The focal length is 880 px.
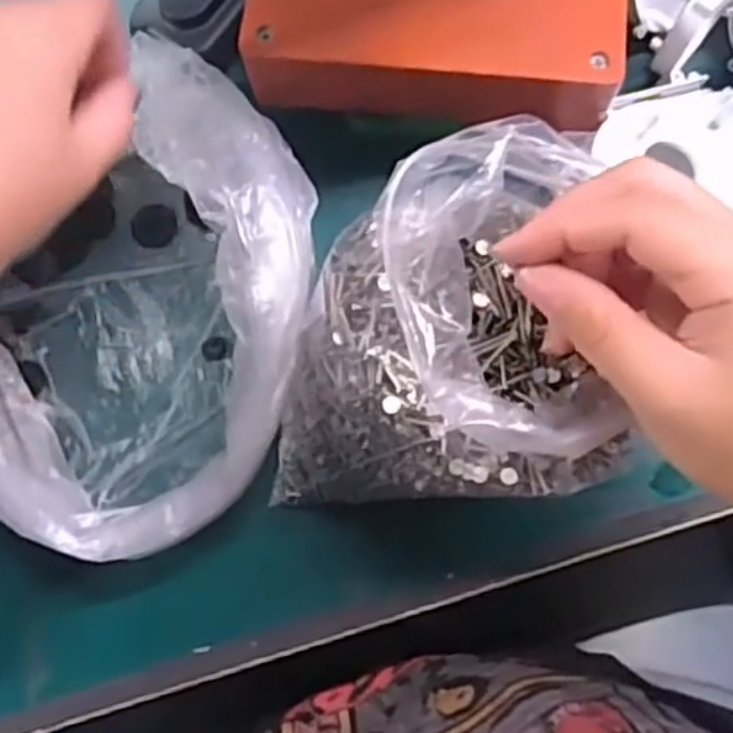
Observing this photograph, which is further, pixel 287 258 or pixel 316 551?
pixel 316 551

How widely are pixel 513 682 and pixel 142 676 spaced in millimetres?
148

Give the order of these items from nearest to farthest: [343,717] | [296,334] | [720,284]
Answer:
[720,284]
[296,334]
[343,717]

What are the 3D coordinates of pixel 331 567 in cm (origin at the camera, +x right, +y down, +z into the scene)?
(-1.4, 8.2, 37.3)

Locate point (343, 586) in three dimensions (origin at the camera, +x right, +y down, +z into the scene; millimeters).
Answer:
(-10, 89, 372)

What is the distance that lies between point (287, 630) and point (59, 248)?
0.644ft

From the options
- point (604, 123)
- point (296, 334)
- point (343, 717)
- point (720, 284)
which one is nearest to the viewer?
point (720, 284)

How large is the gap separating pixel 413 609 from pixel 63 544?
139 mm

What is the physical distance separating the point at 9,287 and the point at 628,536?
285mm

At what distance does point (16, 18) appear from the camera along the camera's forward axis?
242 mm

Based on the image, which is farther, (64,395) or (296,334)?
(64,395)

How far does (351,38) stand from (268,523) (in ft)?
0.661

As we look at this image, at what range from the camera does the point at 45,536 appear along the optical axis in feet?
1.107

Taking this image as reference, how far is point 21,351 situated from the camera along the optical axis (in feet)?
1.255

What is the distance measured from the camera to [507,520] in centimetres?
36.2

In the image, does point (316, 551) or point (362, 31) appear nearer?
point (362, 31)

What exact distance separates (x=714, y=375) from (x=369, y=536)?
17.7 cm

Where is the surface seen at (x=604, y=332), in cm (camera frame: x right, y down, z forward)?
(6.7, -1.0, 24.9)

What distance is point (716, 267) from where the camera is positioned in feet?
0.759

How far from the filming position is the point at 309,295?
1.048 feet

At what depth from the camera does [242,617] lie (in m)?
0.367

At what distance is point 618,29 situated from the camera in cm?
33.0

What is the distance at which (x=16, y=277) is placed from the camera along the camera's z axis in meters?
0.396
